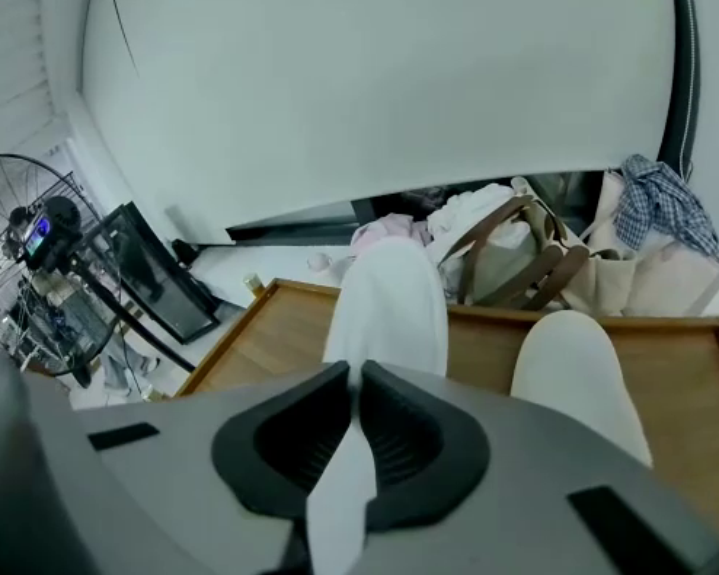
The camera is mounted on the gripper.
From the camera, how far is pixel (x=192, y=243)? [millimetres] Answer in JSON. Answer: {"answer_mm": 1454}
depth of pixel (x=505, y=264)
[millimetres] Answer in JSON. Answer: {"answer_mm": 380}
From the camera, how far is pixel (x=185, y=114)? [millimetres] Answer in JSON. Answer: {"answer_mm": 538}
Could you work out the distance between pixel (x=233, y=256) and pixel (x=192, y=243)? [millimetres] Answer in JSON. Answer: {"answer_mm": 540}
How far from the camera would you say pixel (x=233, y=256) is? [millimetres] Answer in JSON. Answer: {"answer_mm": 1289}
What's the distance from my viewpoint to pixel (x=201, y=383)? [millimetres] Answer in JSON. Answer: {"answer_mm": 261}
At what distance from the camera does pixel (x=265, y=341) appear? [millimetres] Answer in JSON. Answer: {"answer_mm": 292}
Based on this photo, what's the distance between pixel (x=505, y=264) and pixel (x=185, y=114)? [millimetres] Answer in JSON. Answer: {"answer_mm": 1126}
